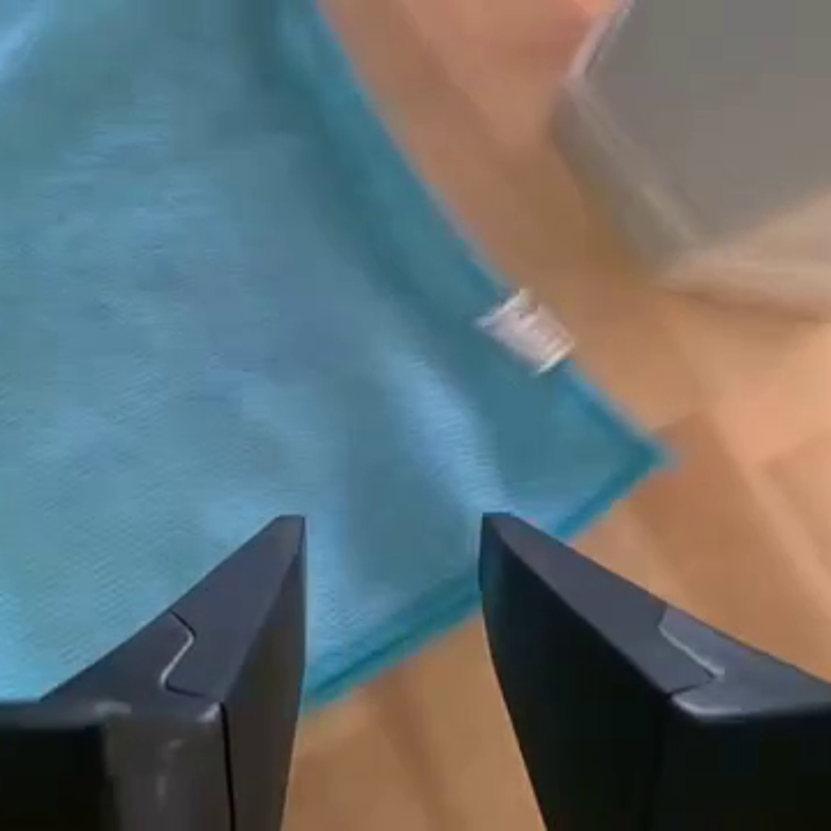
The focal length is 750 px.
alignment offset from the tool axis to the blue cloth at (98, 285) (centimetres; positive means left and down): (8, -2)
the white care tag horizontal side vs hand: right
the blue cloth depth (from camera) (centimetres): 21
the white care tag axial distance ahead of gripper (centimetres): 12
